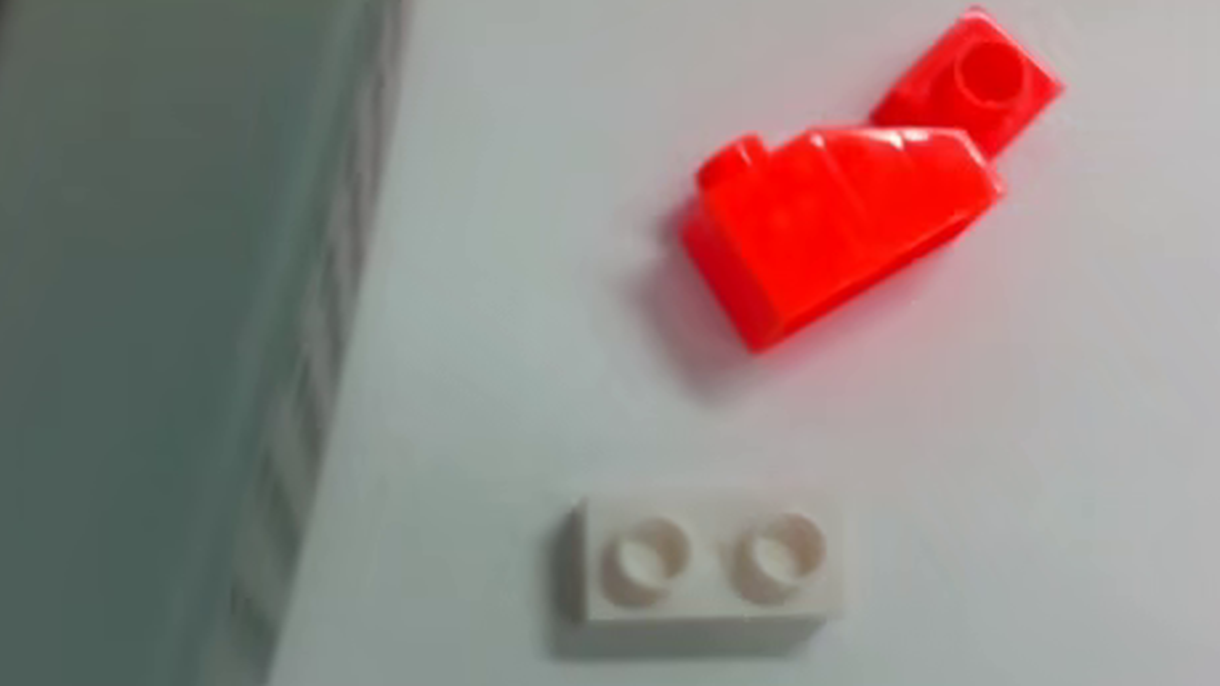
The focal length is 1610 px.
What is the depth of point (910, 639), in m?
0.203
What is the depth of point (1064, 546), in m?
0.205
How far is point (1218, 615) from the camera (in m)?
0.204
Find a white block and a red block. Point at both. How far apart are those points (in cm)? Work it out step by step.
White block: at (671, 554), depth ≈ 19.4 cm
Red block: at (788, 229), depth ≈ 19.6 cm
Difference in the image plane ≈ 4.2 cm
Depth difference = 19.6 − 19.4 = 0.2 cm
Straight-line distance = √(difference in the image plane² + depth difference²) = √(4.2² + 0.2²) = 4.2 cm
